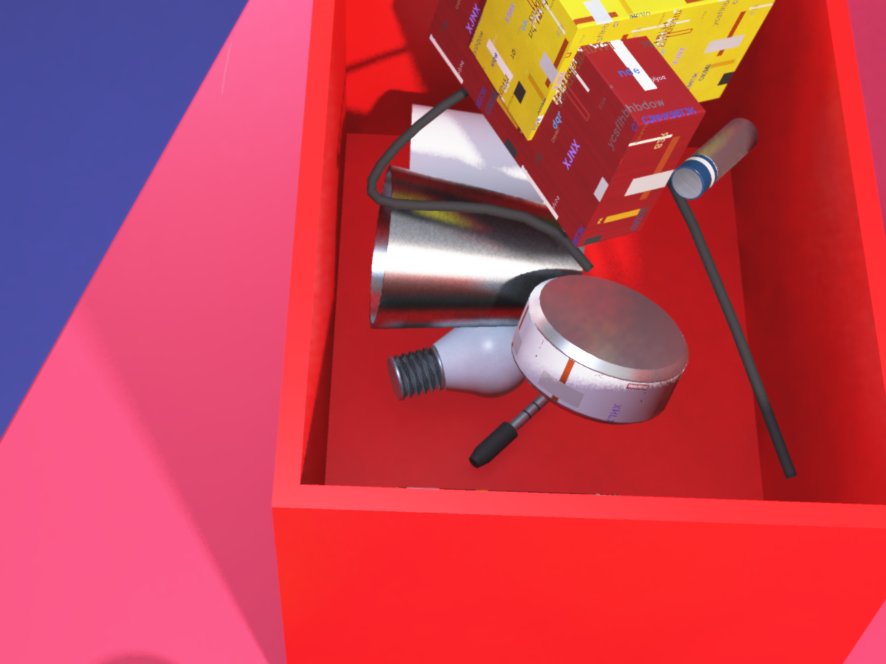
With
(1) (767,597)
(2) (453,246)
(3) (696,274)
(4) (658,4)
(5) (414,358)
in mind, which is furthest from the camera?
(3) (696,274)

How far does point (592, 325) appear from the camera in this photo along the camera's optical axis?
80.7 cm

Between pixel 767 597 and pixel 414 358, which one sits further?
pixel 414 358

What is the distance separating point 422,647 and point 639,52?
11.63 inches

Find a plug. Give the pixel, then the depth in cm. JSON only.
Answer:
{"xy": [504, 434], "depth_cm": 89.9}

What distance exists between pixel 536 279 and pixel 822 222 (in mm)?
149

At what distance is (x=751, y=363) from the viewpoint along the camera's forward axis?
778 millimetres

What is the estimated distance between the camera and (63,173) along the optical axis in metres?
1.94

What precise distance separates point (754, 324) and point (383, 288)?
9.12 inches

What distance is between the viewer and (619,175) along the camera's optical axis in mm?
764

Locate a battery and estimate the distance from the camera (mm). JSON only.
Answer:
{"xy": [714, 158], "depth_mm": 826}

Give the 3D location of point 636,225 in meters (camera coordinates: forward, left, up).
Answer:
(0.812, -0.095, 0.053)

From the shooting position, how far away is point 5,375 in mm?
1783

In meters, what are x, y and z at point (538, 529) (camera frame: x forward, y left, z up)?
(0.653, -0.038, -0.079)

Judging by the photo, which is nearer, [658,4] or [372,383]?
[658,4]

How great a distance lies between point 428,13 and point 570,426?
0.25m

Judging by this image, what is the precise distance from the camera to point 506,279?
84.6 cm

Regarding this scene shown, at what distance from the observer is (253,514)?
88.2cm

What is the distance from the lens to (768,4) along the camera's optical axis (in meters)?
0.81
